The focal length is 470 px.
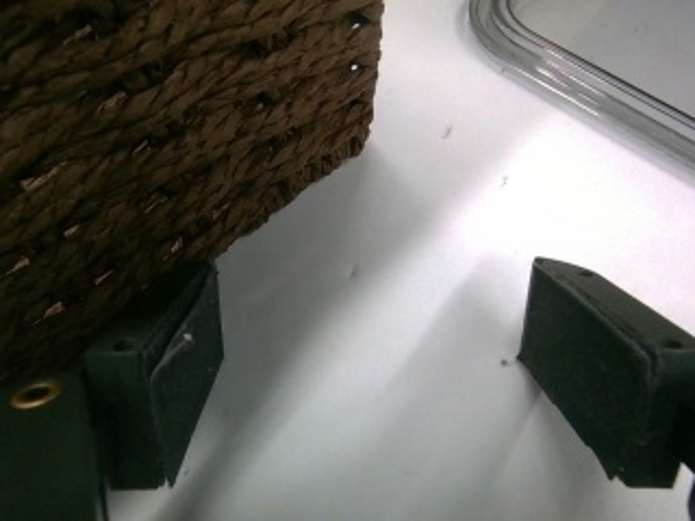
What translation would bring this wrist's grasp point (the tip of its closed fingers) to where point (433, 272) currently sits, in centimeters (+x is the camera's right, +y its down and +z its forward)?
(1.5, -0.5, 0.0)

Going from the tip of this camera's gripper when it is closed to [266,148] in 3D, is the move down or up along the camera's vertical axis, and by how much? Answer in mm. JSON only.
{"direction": "up", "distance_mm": 31}

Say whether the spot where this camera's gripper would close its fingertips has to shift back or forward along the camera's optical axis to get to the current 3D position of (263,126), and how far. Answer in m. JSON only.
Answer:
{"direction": "back", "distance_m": 0.018}

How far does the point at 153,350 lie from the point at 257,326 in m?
0.042

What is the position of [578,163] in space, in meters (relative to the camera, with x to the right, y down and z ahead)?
(0.064, -0.027, 0.132)

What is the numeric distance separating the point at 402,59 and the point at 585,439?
0.400ft

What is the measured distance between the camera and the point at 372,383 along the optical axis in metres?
0.100

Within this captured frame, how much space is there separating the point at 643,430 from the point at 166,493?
81 millimetres

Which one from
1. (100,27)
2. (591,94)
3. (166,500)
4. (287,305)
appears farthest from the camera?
(591,94)

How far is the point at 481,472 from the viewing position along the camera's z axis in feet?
0.304

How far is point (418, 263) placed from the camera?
115 mm

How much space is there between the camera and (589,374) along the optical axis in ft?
0.243

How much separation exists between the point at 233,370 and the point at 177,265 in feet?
0.085

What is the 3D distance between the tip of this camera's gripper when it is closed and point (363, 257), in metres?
0.008

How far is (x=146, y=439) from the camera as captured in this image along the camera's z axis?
2.46 inches

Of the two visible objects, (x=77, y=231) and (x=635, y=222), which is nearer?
(x=77, y=231)

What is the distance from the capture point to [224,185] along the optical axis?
9.7 centimetres

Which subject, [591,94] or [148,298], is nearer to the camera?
[148,298]

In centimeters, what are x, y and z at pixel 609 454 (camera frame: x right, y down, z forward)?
(3.8, 2.9, 7.0)

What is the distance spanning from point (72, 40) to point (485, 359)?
0.094m

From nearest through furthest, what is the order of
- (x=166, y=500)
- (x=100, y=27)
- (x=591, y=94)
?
(x=100, y=27), (x=166, y=500), (x=591, y=94)

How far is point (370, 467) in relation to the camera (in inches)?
3.63

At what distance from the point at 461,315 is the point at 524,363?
1.7 centimetres

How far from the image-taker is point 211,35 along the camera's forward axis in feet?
0.244

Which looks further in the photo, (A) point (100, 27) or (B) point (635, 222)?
(B) point (635, 222)

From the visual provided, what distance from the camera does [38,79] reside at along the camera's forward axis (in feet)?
0.193

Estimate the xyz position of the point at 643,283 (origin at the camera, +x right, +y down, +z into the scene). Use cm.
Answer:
(7.1, 0.5, 11.5)
